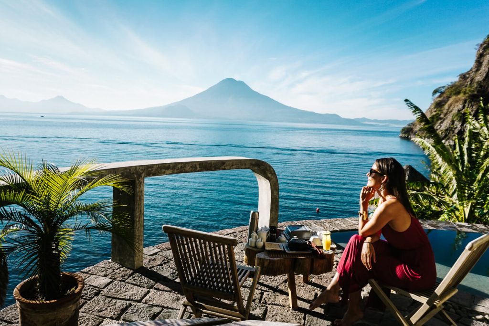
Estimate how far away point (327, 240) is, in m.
3.688
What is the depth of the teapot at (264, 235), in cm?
383.4
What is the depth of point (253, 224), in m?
4.082
